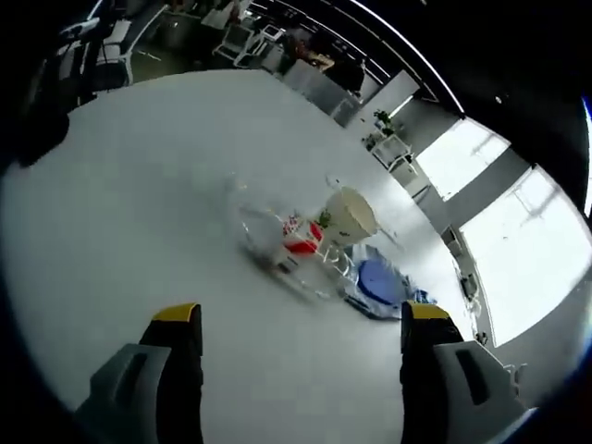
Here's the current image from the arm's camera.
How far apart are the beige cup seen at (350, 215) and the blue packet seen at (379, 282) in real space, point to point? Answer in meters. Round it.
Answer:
Around 0.17 m.
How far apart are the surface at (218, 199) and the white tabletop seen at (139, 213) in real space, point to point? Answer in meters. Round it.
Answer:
Around 0.10 m.
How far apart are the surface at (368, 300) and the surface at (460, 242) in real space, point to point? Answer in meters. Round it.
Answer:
Around 2.68 m.
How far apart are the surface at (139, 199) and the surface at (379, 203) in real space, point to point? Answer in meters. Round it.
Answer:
Around 0.57 m.
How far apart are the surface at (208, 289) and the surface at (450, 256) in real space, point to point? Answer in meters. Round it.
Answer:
Around 1.52 m.
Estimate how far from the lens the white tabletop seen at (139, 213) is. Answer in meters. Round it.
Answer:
Around 0.14 m.
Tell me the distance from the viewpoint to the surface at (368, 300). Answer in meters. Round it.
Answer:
Around 0.27 m.
